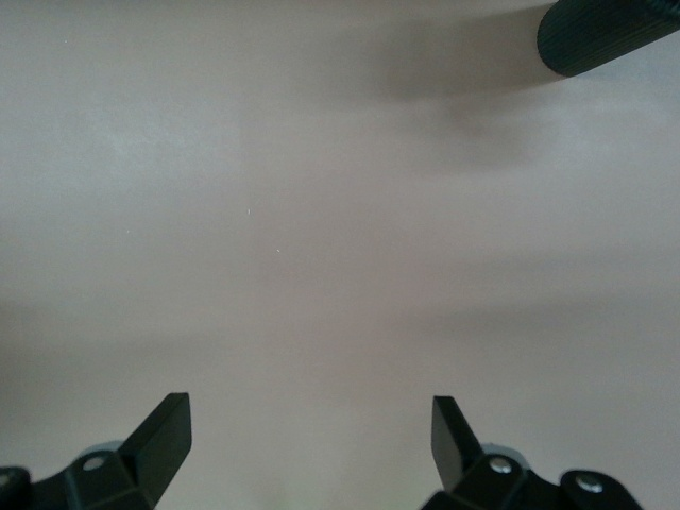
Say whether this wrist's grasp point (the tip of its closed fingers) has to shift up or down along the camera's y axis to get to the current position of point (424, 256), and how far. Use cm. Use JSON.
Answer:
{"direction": "up", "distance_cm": 6.0}

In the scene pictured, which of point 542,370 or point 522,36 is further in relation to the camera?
point 542,370

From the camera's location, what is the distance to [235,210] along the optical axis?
573 mm

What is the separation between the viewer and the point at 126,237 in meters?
0.58

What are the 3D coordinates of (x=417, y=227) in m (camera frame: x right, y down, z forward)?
(0.105, -0.040, 0.579)

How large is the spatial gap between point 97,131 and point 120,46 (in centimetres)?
11.5

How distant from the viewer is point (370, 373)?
619 mm

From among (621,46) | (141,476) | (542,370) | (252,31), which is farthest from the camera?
(542,370)

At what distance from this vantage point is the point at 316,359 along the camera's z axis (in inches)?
24.18

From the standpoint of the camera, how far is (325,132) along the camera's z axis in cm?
55.5

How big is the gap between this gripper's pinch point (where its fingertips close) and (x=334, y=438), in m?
0.53

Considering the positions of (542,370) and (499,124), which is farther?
(542,370)

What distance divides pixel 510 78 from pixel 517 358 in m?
0.40

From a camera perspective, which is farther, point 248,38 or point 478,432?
point 478,432

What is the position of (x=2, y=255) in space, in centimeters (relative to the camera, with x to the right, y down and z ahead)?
(-48.6, -0.2, 58.2)

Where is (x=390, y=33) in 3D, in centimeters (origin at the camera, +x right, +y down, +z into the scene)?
(6.2, -29.1, 53.3)

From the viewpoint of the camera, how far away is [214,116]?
550 mm

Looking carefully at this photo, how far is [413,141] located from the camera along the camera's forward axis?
0.56 m

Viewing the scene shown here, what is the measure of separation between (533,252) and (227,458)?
0.56 meters

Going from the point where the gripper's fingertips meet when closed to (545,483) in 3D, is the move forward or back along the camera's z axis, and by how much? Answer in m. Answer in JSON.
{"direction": "back", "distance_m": 0.059}

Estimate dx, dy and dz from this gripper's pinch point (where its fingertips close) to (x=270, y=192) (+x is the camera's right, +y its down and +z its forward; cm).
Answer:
(-8.9, -14.8, 40.5)

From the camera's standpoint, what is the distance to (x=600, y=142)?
1.838 ft

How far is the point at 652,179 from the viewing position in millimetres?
570

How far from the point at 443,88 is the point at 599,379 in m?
0.49

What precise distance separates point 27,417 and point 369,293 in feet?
1.84

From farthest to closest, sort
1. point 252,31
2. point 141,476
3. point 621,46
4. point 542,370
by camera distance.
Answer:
point 542,370 > point 252,31 > point 621,46 > point 141,476

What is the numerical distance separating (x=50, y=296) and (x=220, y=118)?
36.1 cm
